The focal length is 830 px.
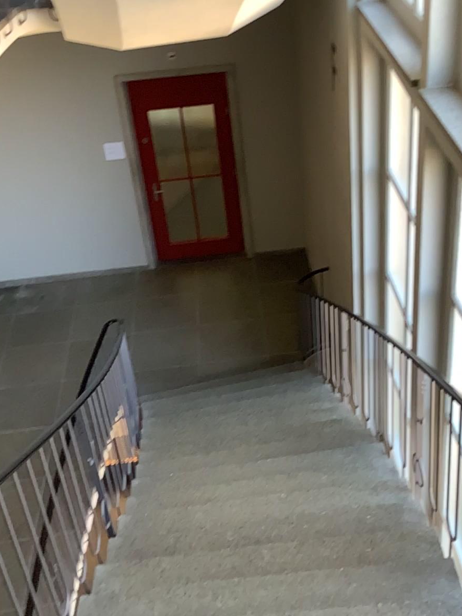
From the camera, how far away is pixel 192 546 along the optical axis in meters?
4.01

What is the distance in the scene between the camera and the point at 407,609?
10.4ft

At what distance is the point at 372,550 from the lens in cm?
374

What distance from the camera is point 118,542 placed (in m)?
4.20

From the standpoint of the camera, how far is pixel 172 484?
16.2 feet

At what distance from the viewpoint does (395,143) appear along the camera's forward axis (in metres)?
4.85

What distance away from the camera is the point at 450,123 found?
377cm

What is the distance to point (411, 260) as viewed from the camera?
4772mm

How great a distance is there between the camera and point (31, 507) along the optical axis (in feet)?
10.4
